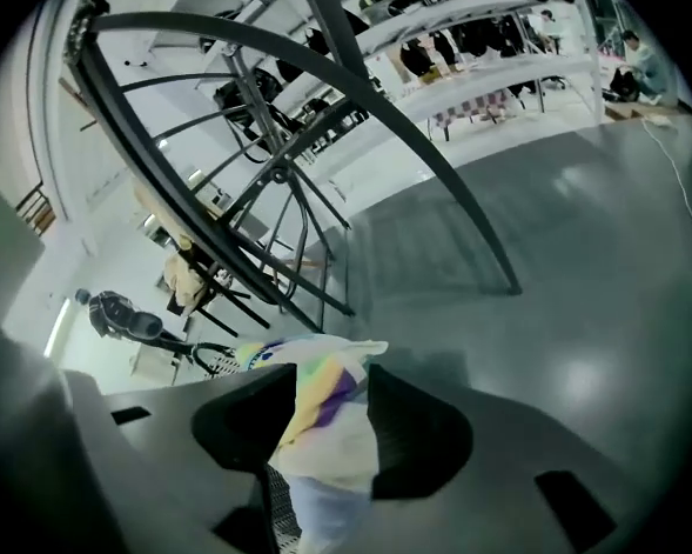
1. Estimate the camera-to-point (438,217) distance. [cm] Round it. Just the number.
70
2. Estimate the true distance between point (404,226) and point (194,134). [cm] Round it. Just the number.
113
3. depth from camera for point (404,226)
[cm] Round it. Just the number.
78
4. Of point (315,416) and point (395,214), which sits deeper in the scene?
point (395,214)
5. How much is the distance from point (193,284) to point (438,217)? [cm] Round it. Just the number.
119
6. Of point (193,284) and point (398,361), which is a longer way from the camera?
point (193,284)
